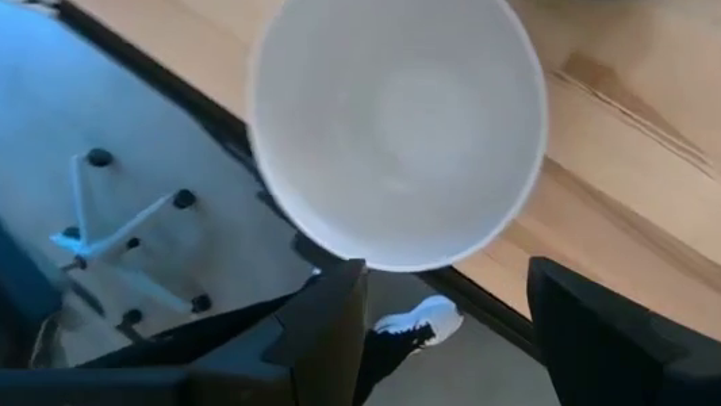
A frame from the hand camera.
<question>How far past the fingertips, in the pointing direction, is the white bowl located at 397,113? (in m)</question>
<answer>That'd be 0.189 metres.</answer>
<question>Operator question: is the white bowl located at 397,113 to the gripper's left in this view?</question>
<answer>yes</answer>
